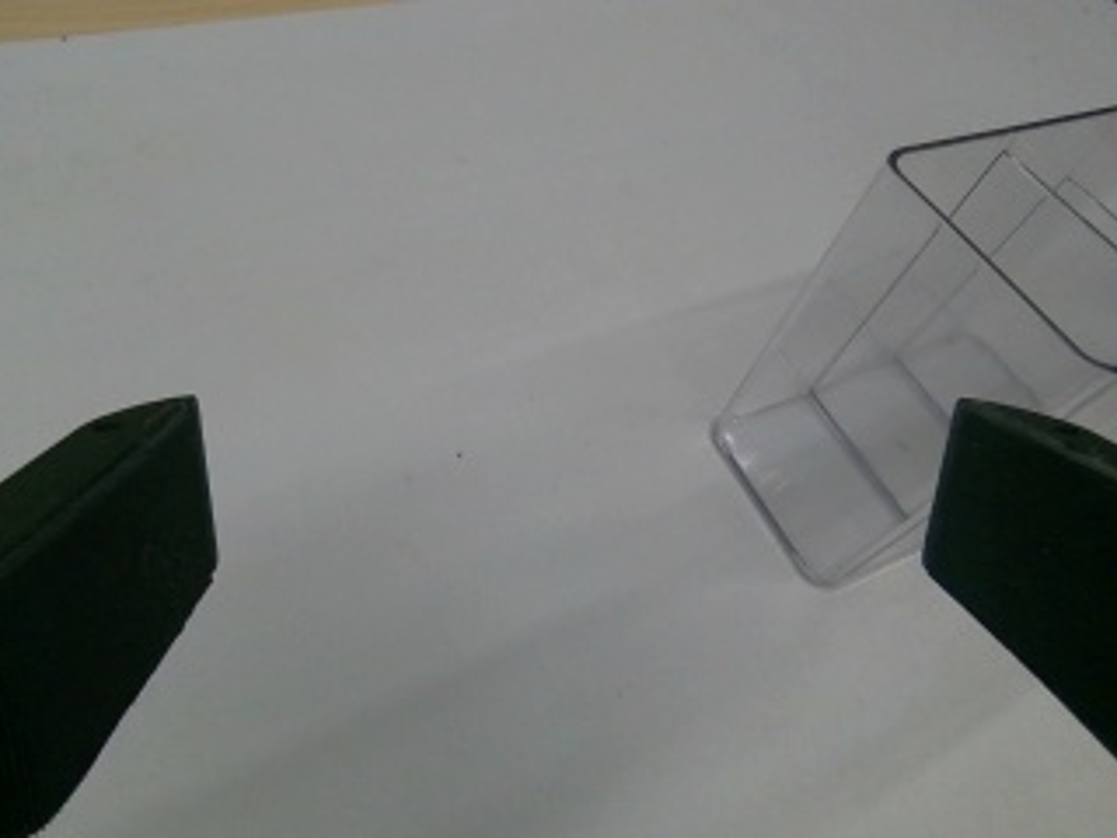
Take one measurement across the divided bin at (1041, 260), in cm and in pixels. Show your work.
Physical size ≈ 6.2 cm
Edge pixels: (899, 150), (1074, 407)
Apparent size = √((1074 - 899)² + (407 - 150)²) = 311 px
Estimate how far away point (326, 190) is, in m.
0.269
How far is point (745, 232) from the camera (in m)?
0.293
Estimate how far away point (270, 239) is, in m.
0.252
